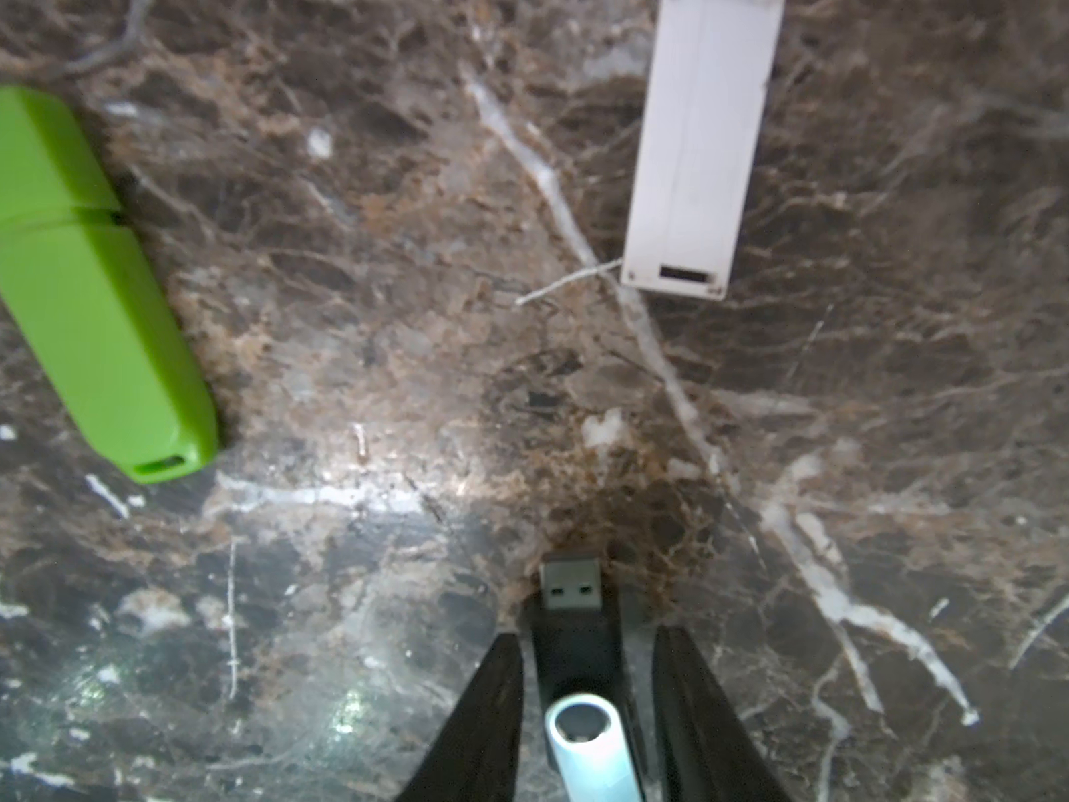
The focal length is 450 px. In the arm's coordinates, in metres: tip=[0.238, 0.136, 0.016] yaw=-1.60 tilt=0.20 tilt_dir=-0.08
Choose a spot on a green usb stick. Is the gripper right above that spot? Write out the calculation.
Green usb stick: pixel (100, 324)
Going straight down, the gripper lands at: (593, 654)
Gap right in the picture ≈ -0.084 m
Gap up in the picture ≈ 0.065 m
Picture right, in the arm's axes = (cos(yaw), sin(yaw)) = (cos(-1.60), sin(-1.60)) = (-0.029, -1.000)
Picture up, in the arm's axes = (-sin(yaw), cos(yaw)) = (1.000, -0.029)
Move = gap right × picture right + gap up × picture up = -0.084 × (-0.029, -1.000) + 0.065 × (1.000, -0.029) = (0.067, 0.082) m
Goal = tip + move = (0.238, 0.136) + (0.067, 0.082) = (0.305, 0.218) m
Distance to move = √(0.067² + 0.082²) = 0.106 m
Lined up (within 0.02 m)? 0.106 ≥ 0.02, so no
